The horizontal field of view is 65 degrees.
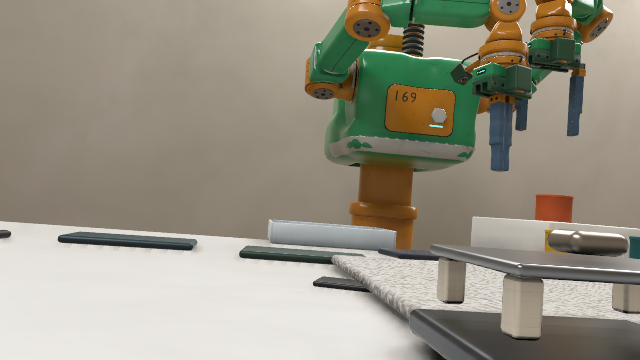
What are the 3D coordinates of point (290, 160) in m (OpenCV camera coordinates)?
(-0.091, -0.060, 1.549)

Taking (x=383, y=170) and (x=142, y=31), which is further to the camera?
(x=142, y=31)

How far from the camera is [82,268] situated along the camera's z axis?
13.34 inches

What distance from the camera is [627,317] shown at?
248 mm

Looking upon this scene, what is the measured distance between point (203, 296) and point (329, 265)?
0.711ft

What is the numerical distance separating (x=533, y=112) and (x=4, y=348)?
5.679ft

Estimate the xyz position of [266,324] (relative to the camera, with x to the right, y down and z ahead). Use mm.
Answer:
(-24, 64, 220)

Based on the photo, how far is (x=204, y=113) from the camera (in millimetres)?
1522

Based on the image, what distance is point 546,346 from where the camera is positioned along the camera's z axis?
15.7cm

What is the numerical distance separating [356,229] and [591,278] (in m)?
0.572

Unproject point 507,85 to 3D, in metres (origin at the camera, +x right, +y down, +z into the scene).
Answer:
(0.265, -0.133, 0.706)

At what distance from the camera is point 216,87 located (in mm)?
1530

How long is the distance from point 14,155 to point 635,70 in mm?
2011

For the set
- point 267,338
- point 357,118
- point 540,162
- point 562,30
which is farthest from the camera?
point 540,162

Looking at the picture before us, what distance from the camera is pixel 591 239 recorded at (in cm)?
16.7

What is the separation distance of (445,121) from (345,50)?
0.249 m

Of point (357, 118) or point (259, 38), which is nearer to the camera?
point (357, 118)

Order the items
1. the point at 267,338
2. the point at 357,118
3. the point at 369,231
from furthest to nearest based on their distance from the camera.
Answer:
the point at 357,118 > the point at 369,231 > the point at 267,338

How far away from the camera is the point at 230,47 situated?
5.058 feet

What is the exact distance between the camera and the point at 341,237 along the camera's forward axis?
0.705 meters

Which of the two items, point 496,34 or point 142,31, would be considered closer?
point 496,34

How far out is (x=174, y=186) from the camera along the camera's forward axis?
1.499 metres

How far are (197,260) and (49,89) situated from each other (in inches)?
50.53
